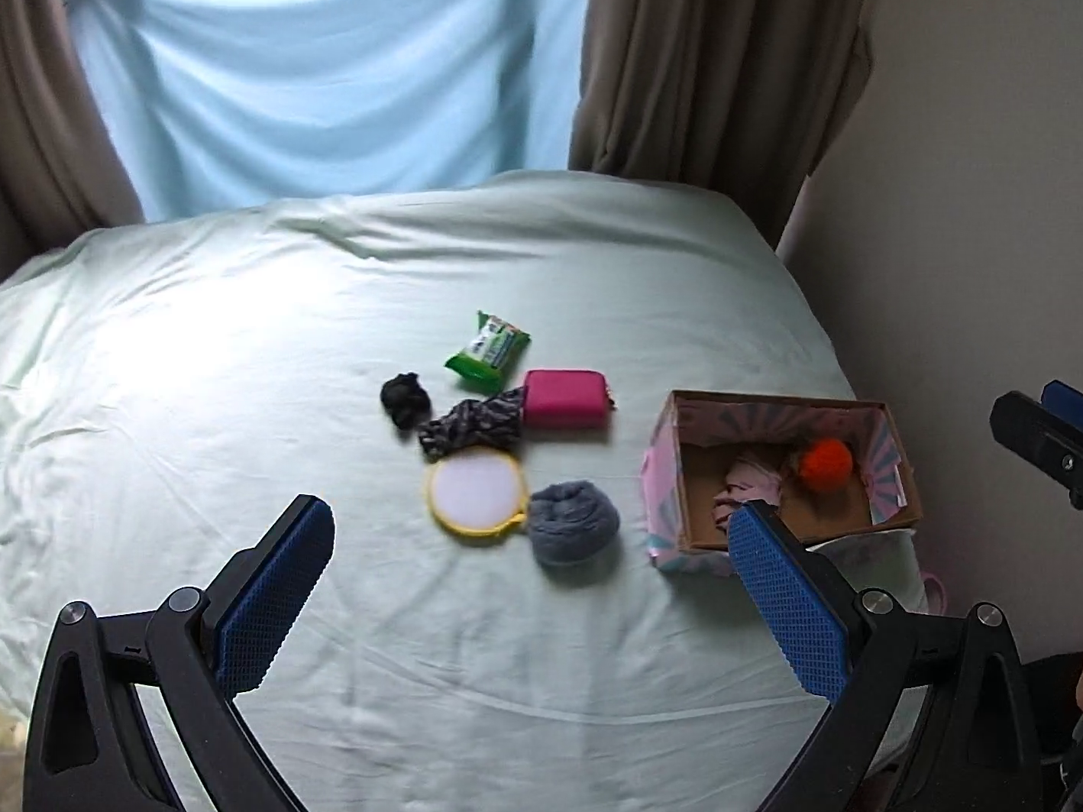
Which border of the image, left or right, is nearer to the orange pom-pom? Right.
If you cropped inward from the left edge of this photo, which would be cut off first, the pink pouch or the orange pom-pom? The pink pouch.
